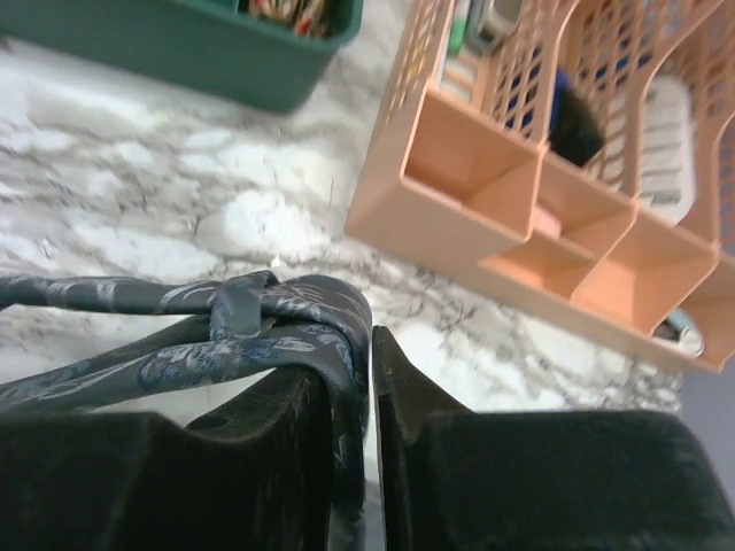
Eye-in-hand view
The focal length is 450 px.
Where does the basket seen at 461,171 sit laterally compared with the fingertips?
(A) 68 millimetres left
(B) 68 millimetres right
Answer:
(B) 68 millimetres right
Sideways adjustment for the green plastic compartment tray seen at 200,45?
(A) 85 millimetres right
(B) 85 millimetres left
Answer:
(B) 85 millimetres left
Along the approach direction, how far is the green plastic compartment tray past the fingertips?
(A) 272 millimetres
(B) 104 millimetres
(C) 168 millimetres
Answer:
(C) 168 millimetres
